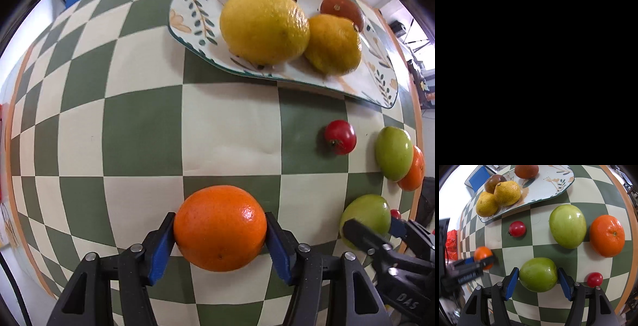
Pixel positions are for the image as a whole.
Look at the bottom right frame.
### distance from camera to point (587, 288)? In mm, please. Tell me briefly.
Close to 64 millimetres.

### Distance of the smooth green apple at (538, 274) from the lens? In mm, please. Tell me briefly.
Maybe 91 millimetres.

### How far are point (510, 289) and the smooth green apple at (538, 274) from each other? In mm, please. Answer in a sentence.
I get 38 millimetres.

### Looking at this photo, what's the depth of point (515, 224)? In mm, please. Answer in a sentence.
Point (515, 224) sits about 127 millimetres away.

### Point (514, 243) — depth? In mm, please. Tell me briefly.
Close to 157 millimetres.

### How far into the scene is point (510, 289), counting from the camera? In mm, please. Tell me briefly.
Maybe 72 millimetres.

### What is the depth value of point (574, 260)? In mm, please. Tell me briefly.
Roughly 121 millimetres.

